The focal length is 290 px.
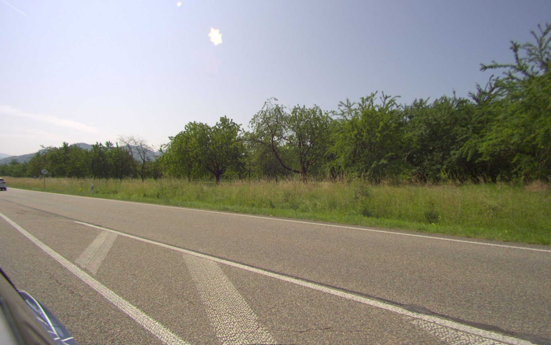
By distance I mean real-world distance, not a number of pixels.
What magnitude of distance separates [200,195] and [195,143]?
1059 cm

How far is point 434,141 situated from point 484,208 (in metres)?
17.7

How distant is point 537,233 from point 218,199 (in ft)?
42.9

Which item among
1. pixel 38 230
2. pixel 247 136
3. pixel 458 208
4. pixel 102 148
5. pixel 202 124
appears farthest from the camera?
pixel 102 148

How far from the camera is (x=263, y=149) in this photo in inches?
1288

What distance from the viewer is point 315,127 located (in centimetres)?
2824

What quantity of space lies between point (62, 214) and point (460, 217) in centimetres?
1453

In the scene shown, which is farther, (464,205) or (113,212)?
(113,212)

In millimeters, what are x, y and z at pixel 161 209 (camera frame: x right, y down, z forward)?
(-4958, 1671, 12972)

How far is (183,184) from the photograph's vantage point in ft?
68.6

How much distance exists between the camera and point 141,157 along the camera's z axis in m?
62.7

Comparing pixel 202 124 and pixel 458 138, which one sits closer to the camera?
pixel 458 138

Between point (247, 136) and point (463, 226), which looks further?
point (247, 136)

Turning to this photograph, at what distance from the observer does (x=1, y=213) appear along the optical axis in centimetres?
1246

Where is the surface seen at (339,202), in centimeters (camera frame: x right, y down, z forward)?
(277, 121, 1162)

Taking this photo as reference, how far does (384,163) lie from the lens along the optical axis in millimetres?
17944

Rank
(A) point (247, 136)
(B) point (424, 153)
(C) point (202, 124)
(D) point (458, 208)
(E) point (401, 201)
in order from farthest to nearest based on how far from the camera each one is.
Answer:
(A) point (247, 136) → (C) point (202, 124) → (B) point (424, 153) → (E) point (401, 201) → (D) point (458, 208)

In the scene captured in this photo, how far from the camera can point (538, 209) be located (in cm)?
829

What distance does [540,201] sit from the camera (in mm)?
8449

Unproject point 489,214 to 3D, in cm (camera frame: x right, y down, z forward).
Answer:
(655, 124, 861)

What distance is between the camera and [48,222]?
31.0 ft

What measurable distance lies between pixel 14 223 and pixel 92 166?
5603cm

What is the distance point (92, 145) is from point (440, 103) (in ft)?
200
